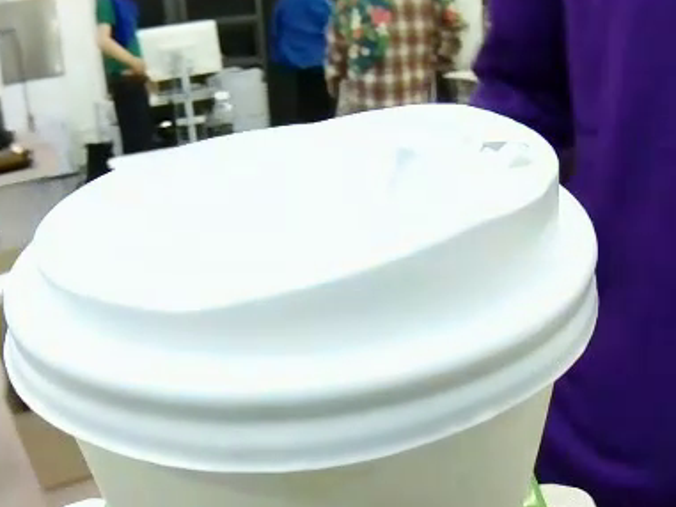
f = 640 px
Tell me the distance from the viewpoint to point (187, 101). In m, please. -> Somewhere near 4.931 m.
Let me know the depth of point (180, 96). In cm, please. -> Around 492.4 cm.
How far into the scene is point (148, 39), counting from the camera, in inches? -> I'd estimate 178.5 in.
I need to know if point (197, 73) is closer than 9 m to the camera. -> Yes.
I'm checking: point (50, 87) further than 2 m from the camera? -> Yes.
